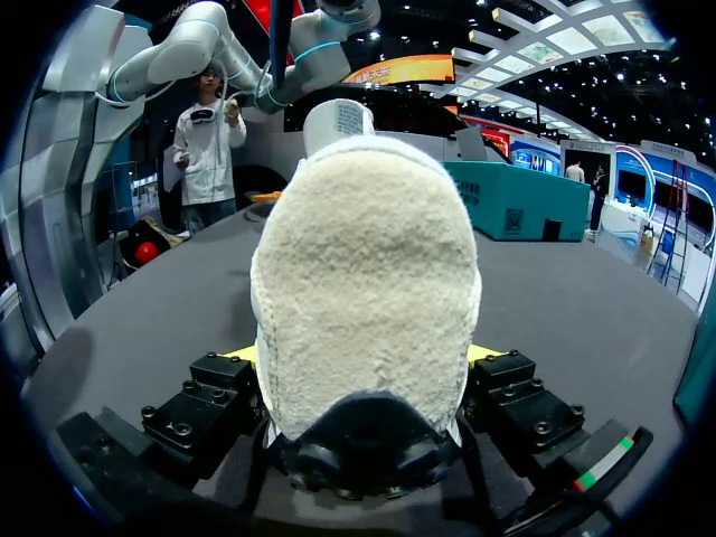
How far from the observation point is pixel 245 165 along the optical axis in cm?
236.5

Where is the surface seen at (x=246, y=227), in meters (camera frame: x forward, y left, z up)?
(0.473, 0.248, 0.068)

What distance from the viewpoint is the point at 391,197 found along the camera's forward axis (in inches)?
2.10

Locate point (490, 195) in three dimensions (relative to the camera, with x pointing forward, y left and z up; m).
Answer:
(0.387, -0.245, 0.119)

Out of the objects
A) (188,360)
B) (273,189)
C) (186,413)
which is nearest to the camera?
(186,413)

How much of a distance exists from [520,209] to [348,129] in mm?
368

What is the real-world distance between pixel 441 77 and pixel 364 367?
6473 mm

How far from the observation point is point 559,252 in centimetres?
33.0

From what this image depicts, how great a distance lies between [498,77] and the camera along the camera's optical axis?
14.170ft

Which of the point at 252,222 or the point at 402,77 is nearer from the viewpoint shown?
the point at 252,222

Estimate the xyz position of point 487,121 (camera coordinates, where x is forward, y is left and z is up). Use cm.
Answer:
(509.9, -352.3, 381.6)

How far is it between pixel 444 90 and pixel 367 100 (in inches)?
176.04

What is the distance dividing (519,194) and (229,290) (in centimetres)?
46.9

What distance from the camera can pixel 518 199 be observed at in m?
0.350

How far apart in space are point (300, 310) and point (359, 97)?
277.7 cm

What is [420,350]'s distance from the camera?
0.053 metres

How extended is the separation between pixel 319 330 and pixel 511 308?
0.210 meters

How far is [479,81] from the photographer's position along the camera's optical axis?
4.648 m

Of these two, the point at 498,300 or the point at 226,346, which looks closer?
the point at 226,346

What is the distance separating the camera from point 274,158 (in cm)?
235.7

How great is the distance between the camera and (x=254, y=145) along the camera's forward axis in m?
2.298

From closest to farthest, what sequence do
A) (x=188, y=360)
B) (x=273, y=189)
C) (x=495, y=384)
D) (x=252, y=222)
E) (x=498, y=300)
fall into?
(x=495, y=384) < (x=188, y=360) < (x=498, y=300) < (x=252, y=222) < (x=273, y=189)

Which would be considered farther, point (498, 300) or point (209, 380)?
point (498, 300)
